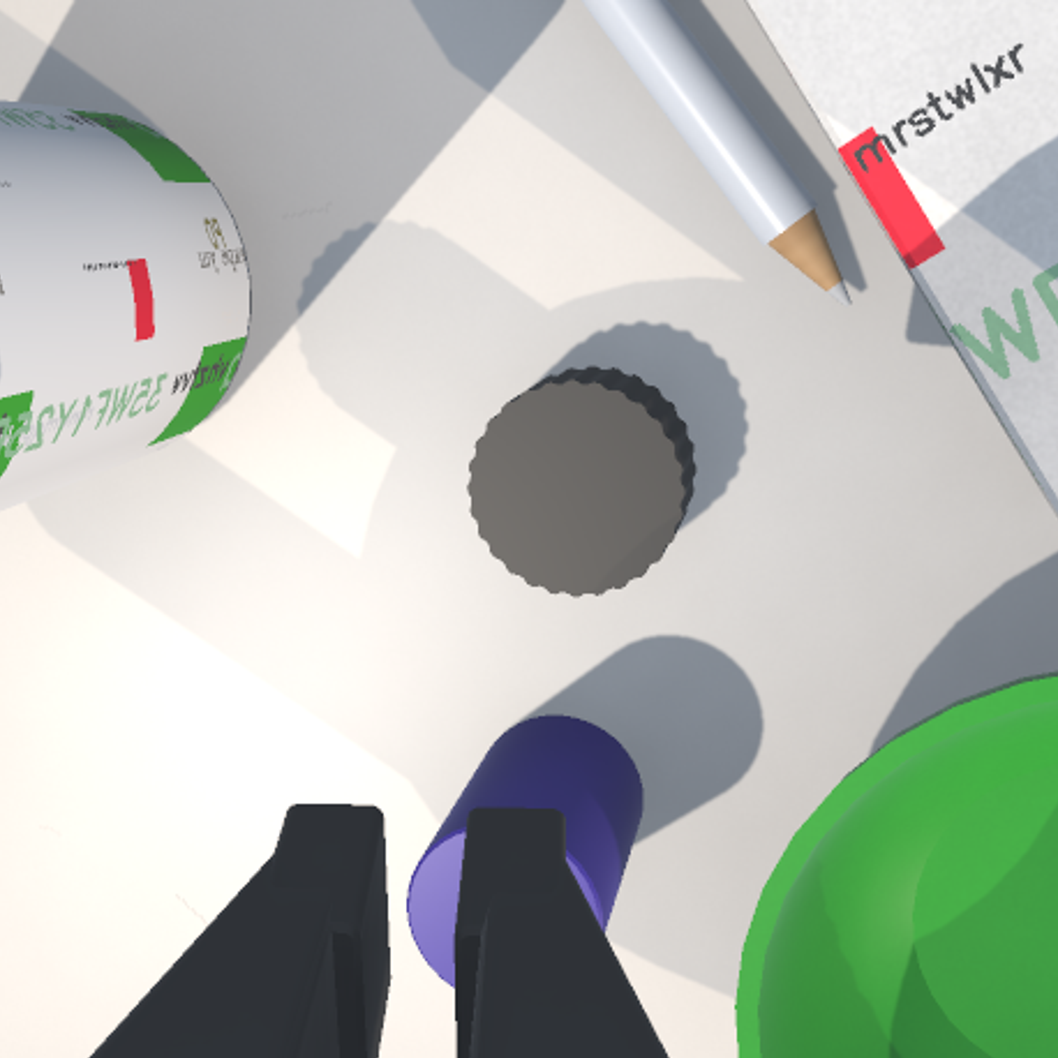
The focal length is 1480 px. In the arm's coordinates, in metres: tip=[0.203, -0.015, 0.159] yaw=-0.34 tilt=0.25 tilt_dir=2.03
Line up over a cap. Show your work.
Cap: pixel (583, 481)
Where the gripper would land: (623, 561)
Offset right in the image ≈ -0.003 m
Offset up in the image ≈ 0.016 m
Image right, in the arm's axes = (cos(yaw), sin(yaw)) = (cos(-0.34), sin(-0.34)) = (0.943, -0.333)
Image up, in the arm's axes = (-sin(yaw), cos(yaw)) = (0.333, 0.943)
Move = offset right × image right + offset up × image up = -0.003 × (0.943, -0.333) + 0.016 × (0.333, 0.943) = (0.002, 0.016) m
Target = tip + move = (0.203, -0.015) + (0.002, 0.016) = (0.205, 0.001) m
Length of the move = √(0.002² + 0.016²) = 0.016 m
Lined up before the move (within 0.02 m)? 0.016 < 0.02, so yes
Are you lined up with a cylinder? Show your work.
Cylinder: pixel (534, 777)
Where the gripper would land: (623, 561)
Offset right in the image ≈ -0.008 m
Offset up in the image ≈ -0.025 m
Image right, in the arm's axes = (cos(yaw), sin(yaw)) = (cos(-0.34), sin(-0.34)) = (0.943, -0.333)
Image up, in the arm's axes = (-sin(yaw), cos(yaw)) = (0.333, 0.943)
Move = offset right × image right + offset up × image up = -0.008 × (0.943, -0.333) + (-0.025) × (0.333, 0.943) = (-0.016, -0.021) m
Target = tip + move = (0.203, -0.015) + (-0.016, -0.021) = (0.187, -0.036) m
Length of the move = √((-0.016)² + (-0.021)²) = 0.026 m
Lined up (within 0.02 m)? 0.026 ≥ 0.02, so no
